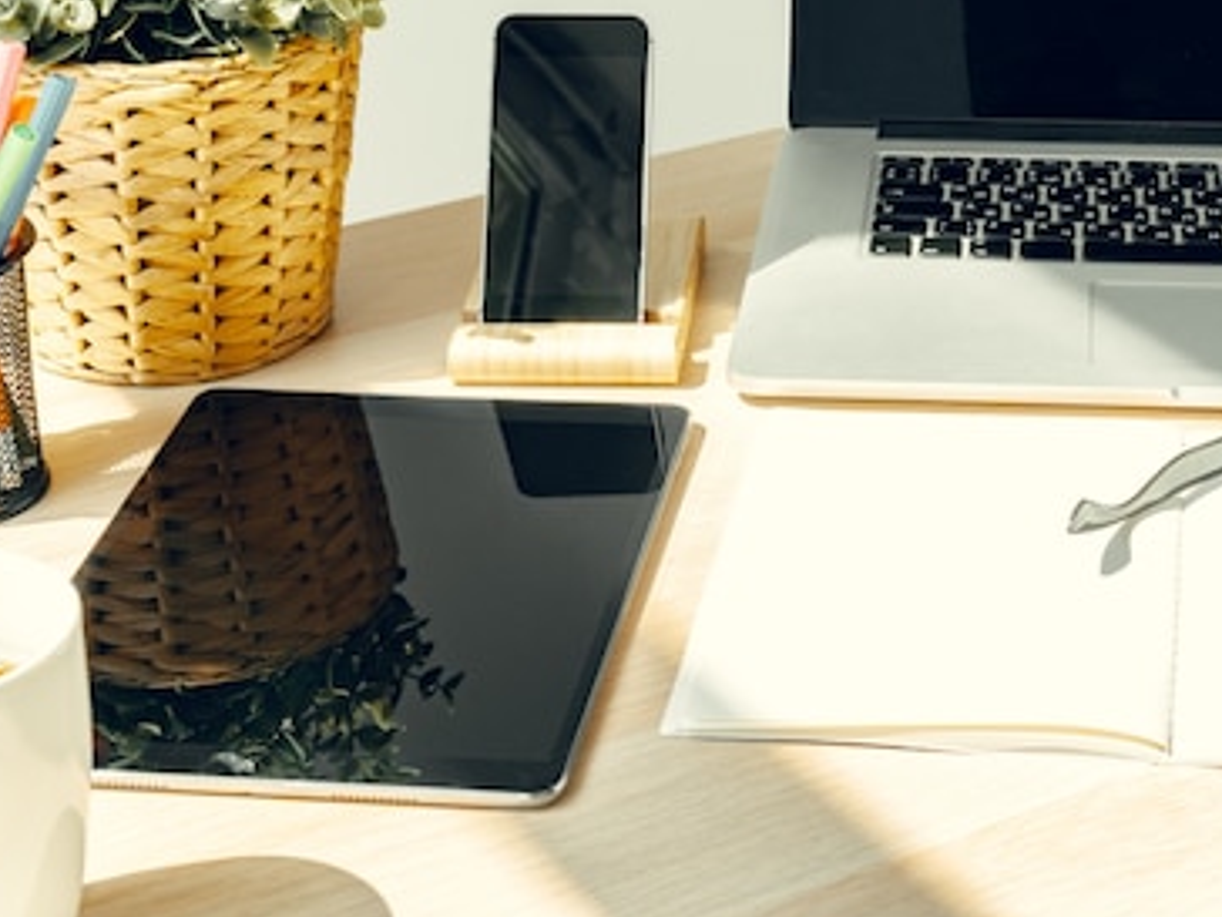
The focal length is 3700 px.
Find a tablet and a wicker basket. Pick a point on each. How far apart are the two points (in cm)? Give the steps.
Tablet: at (367, 592), depth: about 121.6 cm
Wicker basket: at (189, 213), depth: about 132.7 cm
Gap across the image: about 14.9 cm
Depth gap = 132.7 - 121.6 = 11.1 cm
Distance = sqrt(gap across the image^2 + depth gap^2) = sqrt(14.9^2 + 11.1^2) = 18.6 cm
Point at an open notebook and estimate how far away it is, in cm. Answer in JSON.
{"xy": [1149, 613], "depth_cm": 120.5}
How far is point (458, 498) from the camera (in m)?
1.273
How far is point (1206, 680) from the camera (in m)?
1.171
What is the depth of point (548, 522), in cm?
126.1
